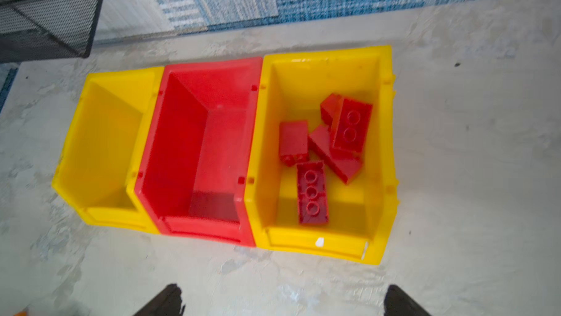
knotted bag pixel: no knotted bag visible
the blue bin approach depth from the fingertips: blue bin not found
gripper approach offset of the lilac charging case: not visible
